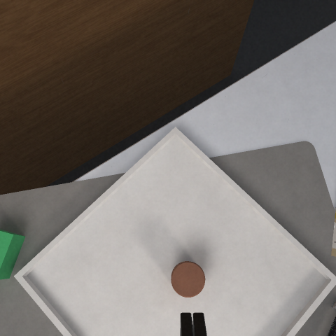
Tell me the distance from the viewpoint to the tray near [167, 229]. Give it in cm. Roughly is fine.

46 cm.

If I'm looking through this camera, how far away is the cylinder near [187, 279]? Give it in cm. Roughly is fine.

41 cm.

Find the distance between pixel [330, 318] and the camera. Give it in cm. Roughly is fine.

43 cm.

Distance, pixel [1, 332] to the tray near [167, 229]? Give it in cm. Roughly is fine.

25 cm.

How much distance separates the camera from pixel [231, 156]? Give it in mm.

496 mm.

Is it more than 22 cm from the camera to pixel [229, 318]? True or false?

True.

